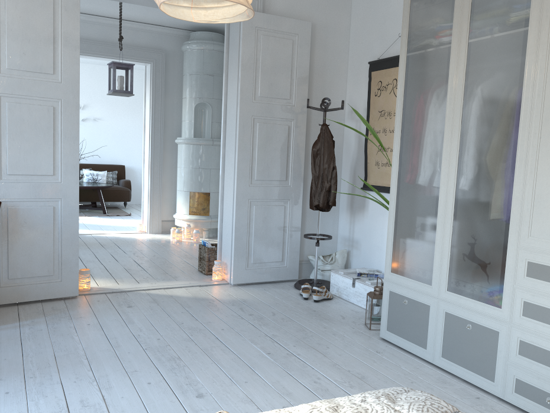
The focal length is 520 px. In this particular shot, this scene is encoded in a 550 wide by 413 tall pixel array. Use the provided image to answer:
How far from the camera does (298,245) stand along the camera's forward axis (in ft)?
15.9

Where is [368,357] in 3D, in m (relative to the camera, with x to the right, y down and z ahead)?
(0.55, 0.89, 3.08)

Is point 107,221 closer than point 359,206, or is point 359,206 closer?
point 359,206

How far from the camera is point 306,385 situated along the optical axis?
2.65 metres

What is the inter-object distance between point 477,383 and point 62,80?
3.34 meters

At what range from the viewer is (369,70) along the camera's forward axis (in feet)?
15.2

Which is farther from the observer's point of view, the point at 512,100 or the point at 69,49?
the point at 512,100

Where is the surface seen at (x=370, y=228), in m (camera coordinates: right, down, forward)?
(0.86, 0.20, 4.69)

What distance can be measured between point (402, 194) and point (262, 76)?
2.21 metres

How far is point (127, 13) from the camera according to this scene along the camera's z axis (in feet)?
21.4

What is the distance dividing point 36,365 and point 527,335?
8.08 feet

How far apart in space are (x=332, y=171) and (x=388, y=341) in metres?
1.62

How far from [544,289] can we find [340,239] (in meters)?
2.80

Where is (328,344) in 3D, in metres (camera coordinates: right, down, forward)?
(0.33, 0.86, 3.27)

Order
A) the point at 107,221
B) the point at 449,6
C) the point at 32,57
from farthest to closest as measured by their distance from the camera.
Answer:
the point at 107,221
the point at 449,6
the point at 32,57

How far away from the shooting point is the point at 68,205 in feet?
12.8

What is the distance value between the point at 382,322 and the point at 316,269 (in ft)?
4.39

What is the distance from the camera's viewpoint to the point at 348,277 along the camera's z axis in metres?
4.29

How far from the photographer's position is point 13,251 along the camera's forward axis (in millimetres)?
3708

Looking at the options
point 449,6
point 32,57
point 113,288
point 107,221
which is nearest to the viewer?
point 32,57

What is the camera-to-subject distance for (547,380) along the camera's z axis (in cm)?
236

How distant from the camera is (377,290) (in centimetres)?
366

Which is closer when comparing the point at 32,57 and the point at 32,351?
the point at 32,351
